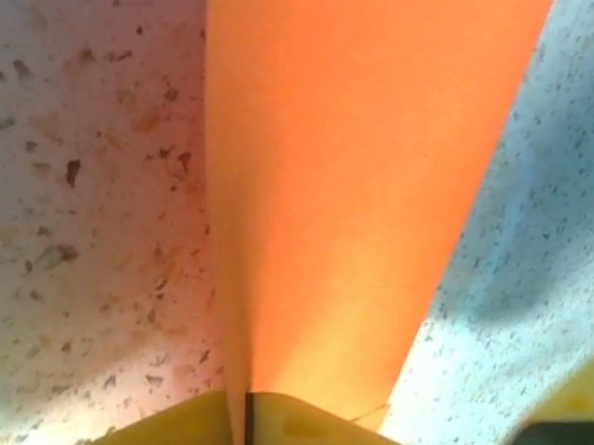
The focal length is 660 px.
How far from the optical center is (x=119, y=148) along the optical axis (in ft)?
0.283

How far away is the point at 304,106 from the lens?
0.355 ft

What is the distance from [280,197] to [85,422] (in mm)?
48

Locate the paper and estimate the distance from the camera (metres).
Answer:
[357,84], 0.116 metres

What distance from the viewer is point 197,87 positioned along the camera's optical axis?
0.091 meters

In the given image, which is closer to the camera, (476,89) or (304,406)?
(304,406)

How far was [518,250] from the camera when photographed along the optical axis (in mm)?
202

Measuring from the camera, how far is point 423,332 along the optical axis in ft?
0.589

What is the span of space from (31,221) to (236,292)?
0.133ft

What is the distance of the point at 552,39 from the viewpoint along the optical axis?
0.162 meters

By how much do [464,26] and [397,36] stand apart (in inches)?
0.84

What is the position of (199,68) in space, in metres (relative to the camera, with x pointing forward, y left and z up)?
(0.090, 0.014, 0.021)

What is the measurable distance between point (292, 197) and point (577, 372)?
0.089 metres

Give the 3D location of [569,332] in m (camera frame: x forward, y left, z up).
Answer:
(0.279, -0.109, -0.044)

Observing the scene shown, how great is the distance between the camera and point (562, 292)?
0.822 feet

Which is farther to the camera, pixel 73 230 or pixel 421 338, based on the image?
pixel 421 338

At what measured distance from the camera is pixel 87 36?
0.249ft

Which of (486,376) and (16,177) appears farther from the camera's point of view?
(486,376)
